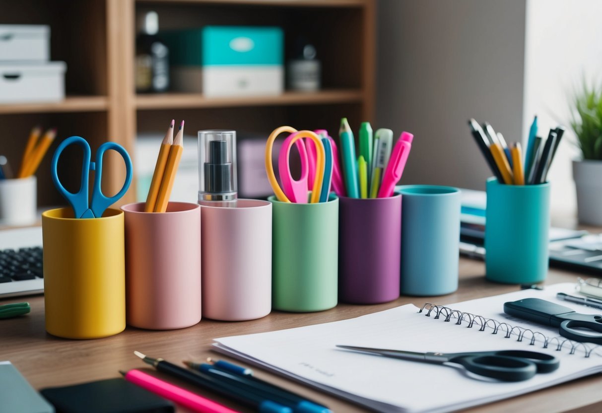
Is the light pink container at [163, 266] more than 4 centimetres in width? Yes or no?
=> yes
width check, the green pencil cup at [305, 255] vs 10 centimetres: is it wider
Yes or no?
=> no
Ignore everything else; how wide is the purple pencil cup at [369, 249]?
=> 5.6 centimetres
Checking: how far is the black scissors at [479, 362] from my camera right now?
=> 86.3 centimetres
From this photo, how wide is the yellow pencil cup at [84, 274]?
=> 6.7 centimetres
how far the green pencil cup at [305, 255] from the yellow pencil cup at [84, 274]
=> 19.7 centimetres
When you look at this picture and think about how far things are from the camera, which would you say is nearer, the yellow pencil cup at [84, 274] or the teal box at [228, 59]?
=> the yellow pencil cup
